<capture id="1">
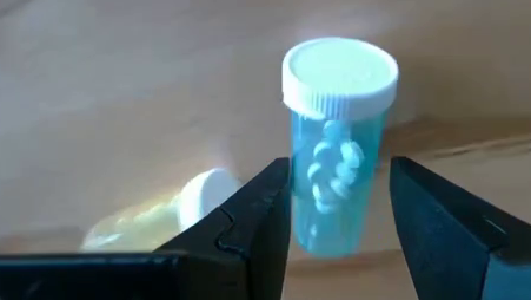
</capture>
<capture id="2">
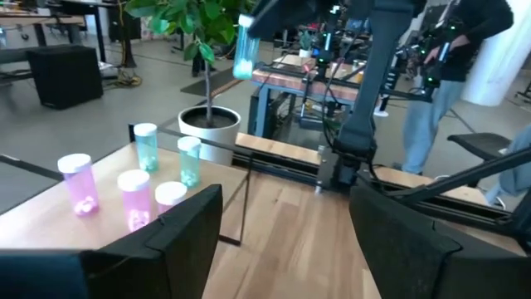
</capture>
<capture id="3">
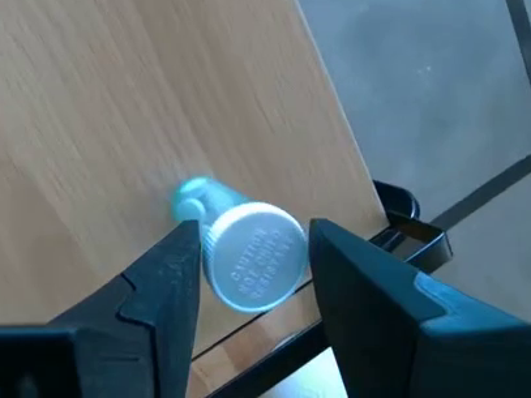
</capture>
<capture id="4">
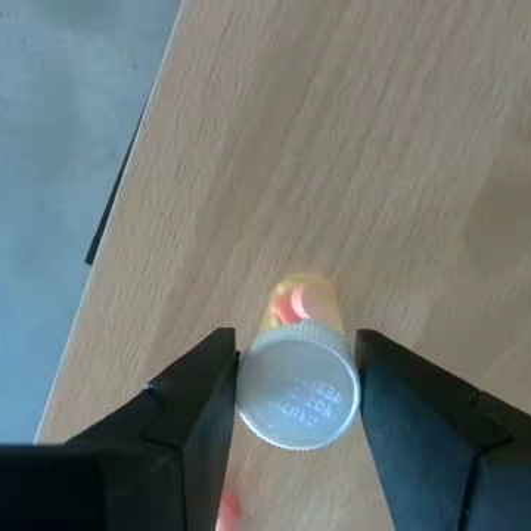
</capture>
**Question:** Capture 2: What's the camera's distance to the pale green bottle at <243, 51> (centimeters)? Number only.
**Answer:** 31.5

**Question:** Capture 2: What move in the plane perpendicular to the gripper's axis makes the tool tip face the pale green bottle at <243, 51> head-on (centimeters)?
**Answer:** left by 3.9; up by 5.8

